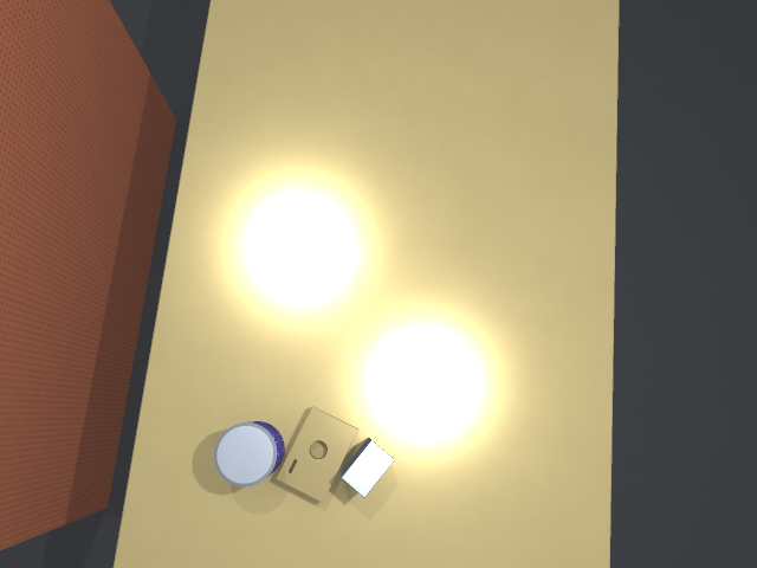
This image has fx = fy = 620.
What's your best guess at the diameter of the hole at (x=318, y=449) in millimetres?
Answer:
24 mm.
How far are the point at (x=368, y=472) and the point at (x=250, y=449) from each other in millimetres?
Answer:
145 mm.
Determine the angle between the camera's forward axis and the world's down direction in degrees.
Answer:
12 degrees.
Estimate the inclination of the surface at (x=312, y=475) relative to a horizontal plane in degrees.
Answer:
0 degrees.
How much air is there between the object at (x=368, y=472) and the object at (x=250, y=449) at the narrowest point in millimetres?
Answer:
80 mm.
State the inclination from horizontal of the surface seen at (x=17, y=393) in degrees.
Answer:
90 degrees.
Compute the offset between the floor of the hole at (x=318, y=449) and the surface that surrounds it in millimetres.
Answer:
21 mm.
